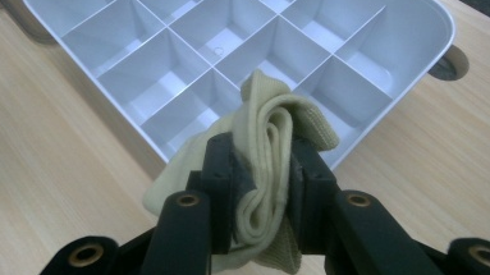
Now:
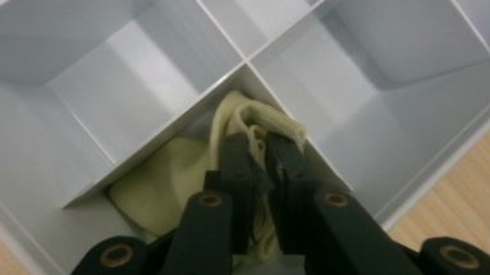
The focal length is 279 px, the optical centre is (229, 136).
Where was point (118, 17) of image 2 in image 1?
[203, 106]
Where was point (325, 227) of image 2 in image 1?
on the gripper
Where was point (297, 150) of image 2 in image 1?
on the gripper
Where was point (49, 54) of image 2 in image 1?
[173, 125]
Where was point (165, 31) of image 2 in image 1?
[225, 110]
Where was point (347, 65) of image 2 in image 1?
[330, 117]
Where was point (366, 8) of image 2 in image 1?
[331, 85]
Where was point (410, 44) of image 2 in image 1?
[357, 100]
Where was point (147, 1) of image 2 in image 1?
[216, 97]
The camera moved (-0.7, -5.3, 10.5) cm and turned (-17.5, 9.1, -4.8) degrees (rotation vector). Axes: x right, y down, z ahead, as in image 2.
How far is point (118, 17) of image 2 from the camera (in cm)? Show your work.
Same point in image 1: (203, 106)
Lens distortion: small
With the camera's turn undone = (203, 106) rotated by (17.5, -9.1, 4.8) degrees = (159, 7)
Shift in x = 159 - 118 = 41 px
Pixels from centre = 159 - 229 = -70 px
Depth = (focal length * move right - pixels from centre * move ahead) / shift = (279 * (-0.7) - (-70) * 10.5) / 41 = (-195.3 - (-735)) / 41 = 539.7 / 41 = 13.2 cm
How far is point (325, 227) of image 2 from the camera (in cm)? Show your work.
Same point in image 1: it moves with the camera, so can't triangulate
Depth: about 5.6 cm
